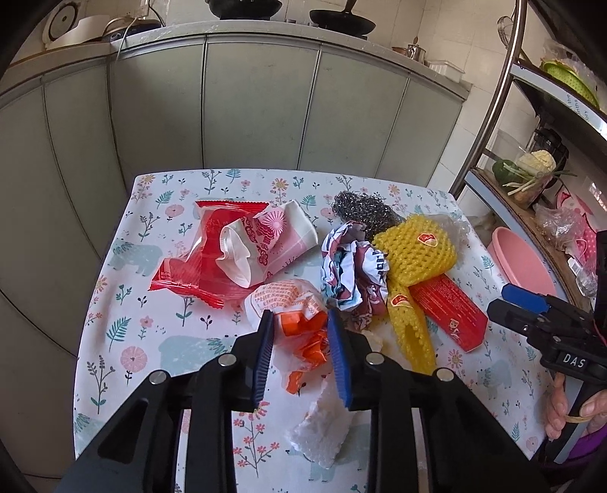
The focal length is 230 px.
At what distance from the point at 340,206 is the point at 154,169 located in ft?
2.910

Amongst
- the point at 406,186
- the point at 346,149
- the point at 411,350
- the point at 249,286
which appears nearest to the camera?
the point at 411,350

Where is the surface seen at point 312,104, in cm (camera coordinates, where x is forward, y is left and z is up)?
(74.4, -4.0, 57.3)

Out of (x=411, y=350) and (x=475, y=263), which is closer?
(x=411, y=350)

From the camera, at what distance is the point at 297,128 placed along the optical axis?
81.3 centimetres

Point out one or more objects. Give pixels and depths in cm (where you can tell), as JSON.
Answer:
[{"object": "metal shelf rack", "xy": [493, 113]}, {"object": "table", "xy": [113, 341], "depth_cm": 12.8}]

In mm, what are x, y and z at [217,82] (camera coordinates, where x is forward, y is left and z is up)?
(597, 287, 601)

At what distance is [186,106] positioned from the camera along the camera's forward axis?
2.070 feet

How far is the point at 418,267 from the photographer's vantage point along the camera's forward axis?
164mm

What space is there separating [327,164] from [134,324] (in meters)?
0.982

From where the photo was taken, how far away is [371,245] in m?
0.170

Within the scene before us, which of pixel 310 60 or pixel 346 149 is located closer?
pixel 310 60

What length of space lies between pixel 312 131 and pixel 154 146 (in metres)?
0.626

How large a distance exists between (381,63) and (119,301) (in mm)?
1028

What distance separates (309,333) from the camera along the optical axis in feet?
0.391

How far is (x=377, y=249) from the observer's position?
0.181 meters

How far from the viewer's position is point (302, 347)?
120mm

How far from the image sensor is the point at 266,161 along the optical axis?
0.897m
